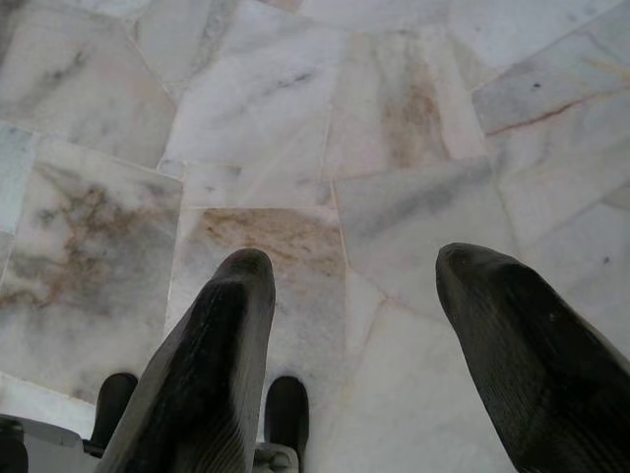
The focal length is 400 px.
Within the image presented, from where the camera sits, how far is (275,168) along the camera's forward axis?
0.78m

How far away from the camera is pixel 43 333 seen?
698 millimetres

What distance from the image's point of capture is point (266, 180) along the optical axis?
77.1cm

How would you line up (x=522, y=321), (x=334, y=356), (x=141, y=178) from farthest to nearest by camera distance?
(x=141, y=178) → (x=334, y=356) → (x=522, y=321)

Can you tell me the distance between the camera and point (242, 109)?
32.16 inches

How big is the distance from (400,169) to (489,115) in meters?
0.23

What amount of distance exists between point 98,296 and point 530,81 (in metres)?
0.96

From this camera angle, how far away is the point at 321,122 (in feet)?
2.64

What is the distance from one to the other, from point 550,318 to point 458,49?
3.057 ft

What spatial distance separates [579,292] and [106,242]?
2.850 ft

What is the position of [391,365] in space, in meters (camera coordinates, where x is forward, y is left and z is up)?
(0.674, -0.130, -0.218)

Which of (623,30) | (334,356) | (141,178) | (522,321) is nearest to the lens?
(522,321)

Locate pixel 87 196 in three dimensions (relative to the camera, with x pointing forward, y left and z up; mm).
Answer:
(769, 442, 78)

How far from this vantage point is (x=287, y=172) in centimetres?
77.5

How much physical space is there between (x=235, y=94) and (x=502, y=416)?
84.9 centimetres

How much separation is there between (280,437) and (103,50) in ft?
2.86

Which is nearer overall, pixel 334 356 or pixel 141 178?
pixel 334 356

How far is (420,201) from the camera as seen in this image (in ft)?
2.47

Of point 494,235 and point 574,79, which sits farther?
point 574,79

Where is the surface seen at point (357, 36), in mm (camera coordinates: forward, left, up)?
(862, -95, 436)

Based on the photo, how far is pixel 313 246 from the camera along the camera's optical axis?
734 mm

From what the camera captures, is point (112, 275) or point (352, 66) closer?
point (112, 275)

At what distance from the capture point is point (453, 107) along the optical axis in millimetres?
810
